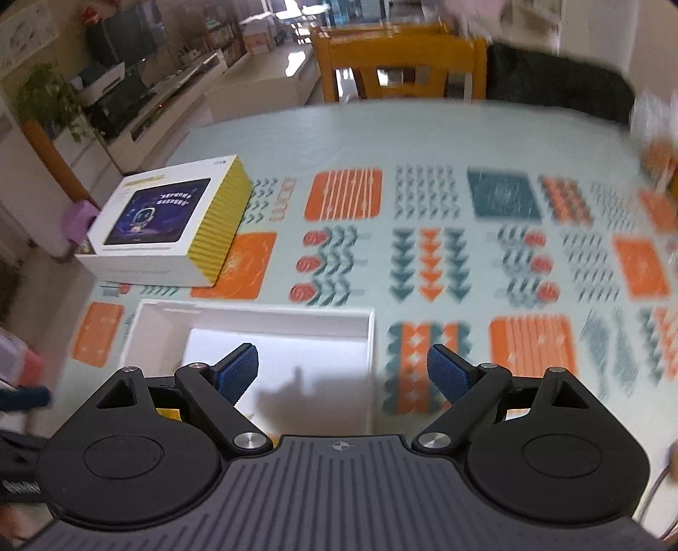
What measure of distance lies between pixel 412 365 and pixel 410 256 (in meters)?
0.129

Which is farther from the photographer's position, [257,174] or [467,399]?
[257,174]

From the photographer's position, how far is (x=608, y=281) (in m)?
0.294

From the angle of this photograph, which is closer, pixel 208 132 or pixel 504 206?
pixel 504 206

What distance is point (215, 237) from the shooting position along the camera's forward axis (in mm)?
368

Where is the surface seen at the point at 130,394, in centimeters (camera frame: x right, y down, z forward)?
(-6.4, 3.6, 7.3)

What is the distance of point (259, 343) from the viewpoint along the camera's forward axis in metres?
0.312

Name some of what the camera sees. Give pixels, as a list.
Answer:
- houseplant [46,101]

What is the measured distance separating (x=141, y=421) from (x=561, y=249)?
42.9 centimetres

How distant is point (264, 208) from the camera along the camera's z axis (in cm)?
44.0

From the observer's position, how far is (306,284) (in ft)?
1.178

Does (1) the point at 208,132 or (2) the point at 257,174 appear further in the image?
(1) the point at 208,132

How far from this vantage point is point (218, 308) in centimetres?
27.2

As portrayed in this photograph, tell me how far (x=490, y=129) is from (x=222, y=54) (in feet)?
12.603

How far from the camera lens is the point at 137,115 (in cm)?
201.8

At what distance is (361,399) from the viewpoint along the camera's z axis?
270 mm

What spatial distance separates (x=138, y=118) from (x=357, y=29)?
2277 millimetres

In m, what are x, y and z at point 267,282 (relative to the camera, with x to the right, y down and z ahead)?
(-0.091, 0.011, 0.368)
